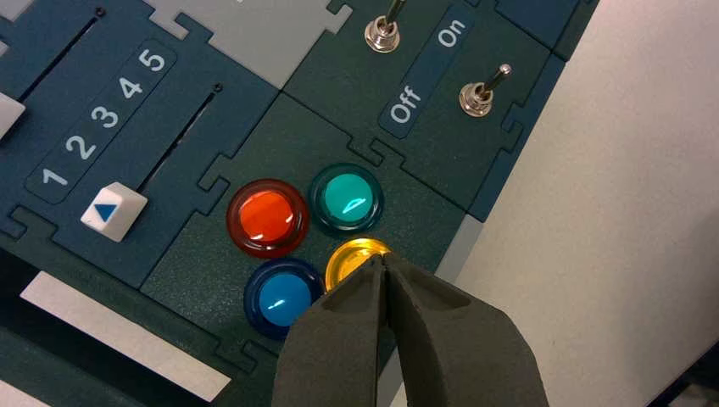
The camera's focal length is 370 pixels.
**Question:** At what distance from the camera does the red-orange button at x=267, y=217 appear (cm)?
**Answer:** around 14.3 centimetres

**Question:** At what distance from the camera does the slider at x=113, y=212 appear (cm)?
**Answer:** around 12.9 centimetres

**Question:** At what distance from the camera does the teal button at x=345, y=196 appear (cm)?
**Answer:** around 15.0 centimetres

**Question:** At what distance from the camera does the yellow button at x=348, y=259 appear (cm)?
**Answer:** around 15.3 centimetres

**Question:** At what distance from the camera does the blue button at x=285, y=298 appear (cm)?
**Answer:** around 14.2 centimetres

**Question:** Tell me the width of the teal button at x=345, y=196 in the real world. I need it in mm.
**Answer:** around 31 millimetres

